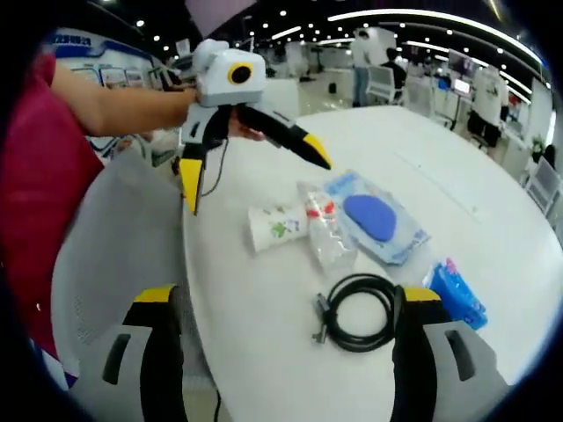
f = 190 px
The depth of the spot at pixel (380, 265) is 24 centimetres.
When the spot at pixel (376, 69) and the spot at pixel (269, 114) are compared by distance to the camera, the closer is the spot at pixel (269, 114).
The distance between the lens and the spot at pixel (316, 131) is 60 centimetres.
